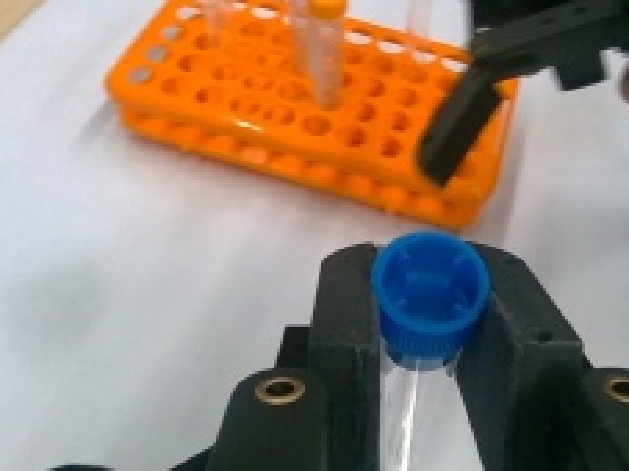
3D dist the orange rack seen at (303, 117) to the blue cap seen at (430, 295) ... 280 millimetres
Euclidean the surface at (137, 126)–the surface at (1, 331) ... 146 millimetres
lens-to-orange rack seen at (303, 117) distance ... 362 millimetres
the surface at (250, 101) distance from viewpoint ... 371 millimetres
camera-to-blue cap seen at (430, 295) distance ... 94 millimetres
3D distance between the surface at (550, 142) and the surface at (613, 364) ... 169 millimetres
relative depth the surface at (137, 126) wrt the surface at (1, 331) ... 60 millimetres
